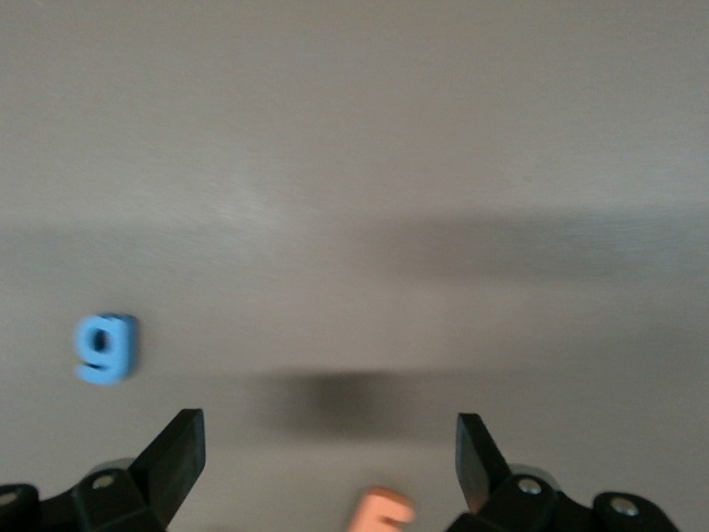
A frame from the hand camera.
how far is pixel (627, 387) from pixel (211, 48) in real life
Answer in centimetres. 24.8 cm
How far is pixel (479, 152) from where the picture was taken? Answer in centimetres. 19.3 cm
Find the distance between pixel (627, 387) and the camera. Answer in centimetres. 19.8 cm
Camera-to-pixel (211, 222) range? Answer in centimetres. 20.2 cm
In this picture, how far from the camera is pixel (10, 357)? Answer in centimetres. 21.3 cm
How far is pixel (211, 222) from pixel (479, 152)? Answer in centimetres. 12.8 cm
